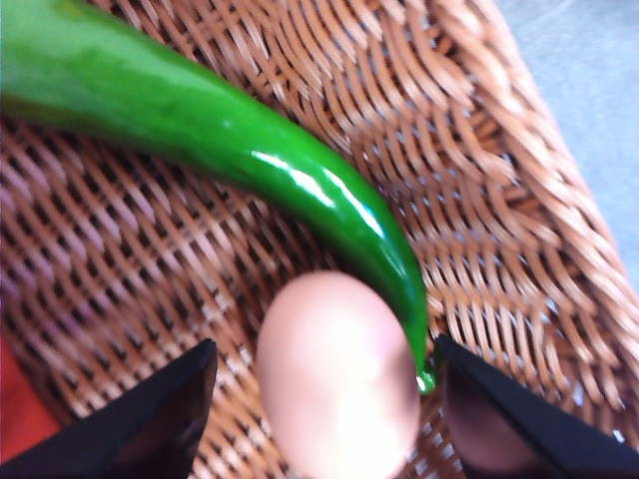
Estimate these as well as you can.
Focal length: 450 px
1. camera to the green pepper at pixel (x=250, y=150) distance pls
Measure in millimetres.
Around 111 mm
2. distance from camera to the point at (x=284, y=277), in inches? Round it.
Around 6 in
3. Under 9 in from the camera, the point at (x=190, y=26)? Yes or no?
Yes
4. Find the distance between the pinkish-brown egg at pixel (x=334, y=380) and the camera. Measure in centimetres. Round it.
Around 11 cm
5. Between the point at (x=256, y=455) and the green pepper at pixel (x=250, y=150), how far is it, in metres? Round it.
Around 0.10 m
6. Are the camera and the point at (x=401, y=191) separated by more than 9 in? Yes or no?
No
